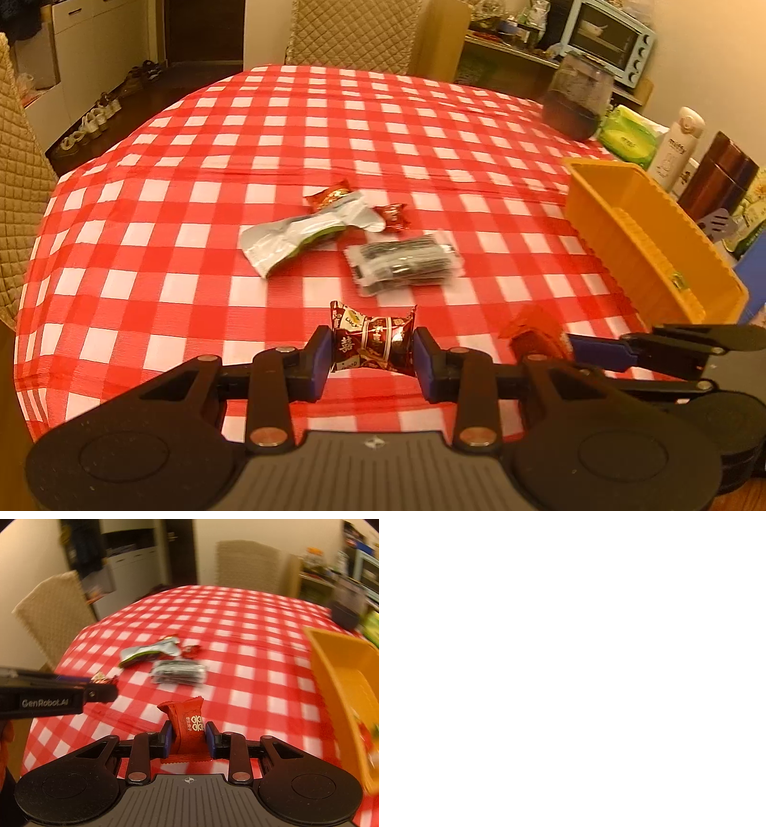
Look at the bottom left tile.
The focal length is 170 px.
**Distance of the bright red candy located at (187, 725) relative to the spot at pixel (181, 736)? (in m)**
0.010 metres

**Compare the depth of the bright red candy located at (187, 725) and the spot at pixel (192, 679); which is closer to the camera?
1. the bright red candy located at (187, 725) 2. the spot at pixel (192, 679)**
1

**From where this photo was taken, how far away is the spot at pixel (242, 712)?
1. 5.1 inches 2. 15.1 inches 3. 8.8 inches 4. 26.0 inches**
3

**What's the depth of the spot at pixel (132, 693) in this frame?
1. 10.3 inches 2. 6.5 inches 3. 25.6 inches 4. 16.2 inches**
1

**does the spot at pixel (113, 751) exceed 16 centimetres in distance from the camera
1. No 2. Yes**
1

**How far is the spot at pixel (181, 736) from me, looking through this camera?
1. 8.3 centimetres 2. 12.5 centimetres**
2

